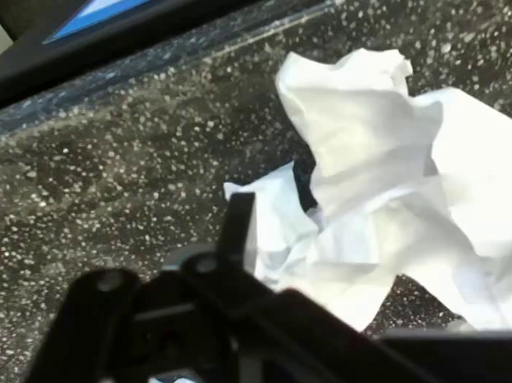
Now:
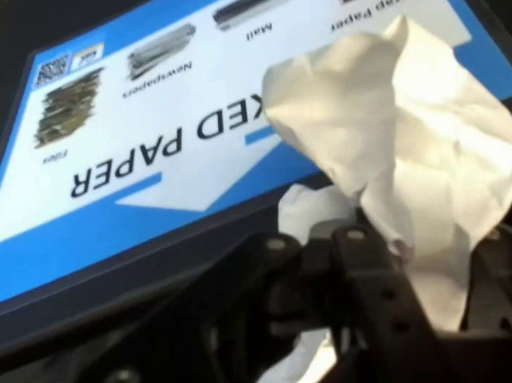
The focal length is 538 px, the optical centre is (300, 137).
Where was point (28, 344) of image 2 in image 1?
[102, 33]
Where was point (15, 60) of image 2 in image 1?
out of view
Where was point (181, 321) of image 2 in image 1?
on the gripper
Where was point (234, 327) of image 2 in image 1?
on the gripper
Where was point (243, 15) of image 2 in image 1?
out of view
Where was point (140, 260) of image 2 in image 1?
out of view
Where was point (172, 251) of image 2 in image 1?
out of view
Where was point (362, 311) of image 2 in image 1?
on the gripper
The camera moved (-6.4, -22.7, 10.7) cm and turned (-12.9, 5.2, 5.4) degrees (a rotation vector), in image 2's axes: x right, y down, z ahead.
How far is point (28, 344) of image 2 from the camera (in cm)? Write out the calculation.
Same point in image 1: (102, 33)
Lens distortion: small
Without the rotation = (102, 33) rotated by (12.9, -5.2, -5.4) degrees = (12, -83)
Parallax in y = -83 - 344 = -427 px
Pixels from centre = -83 - 137 = -220 px
Depth = (focal length * move down - pixels from centre * move ahead) / parallax = (538 * (-22.7) - (-220) * 10.7) / (-427) = (-12212.6 - (-2354)) / (-427) = -9858.6 / (-427) = 23.1 cm
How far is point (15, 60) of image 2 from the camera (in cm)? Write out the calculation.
Same point in image 1: out of view, so can't triangulate
Estimated depth ≈ 41.8 cm
